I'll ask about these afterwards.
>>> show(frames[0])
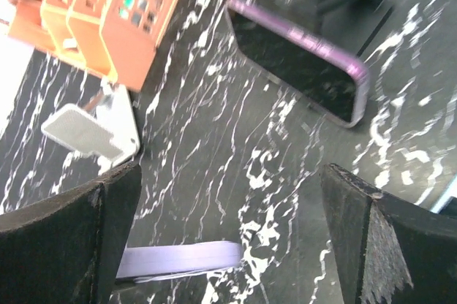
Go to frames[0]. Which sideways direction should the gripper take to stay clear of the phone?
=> left
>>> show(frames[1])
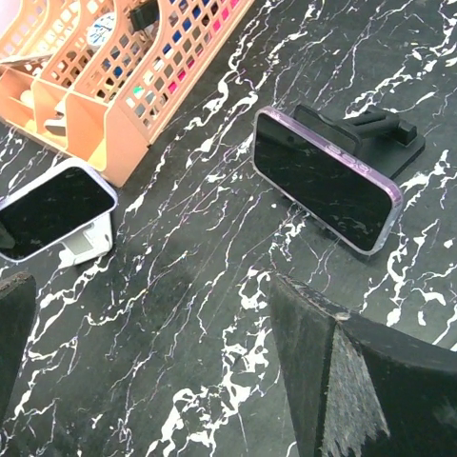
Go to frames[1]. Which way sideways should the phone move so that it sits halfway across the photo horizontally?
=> left
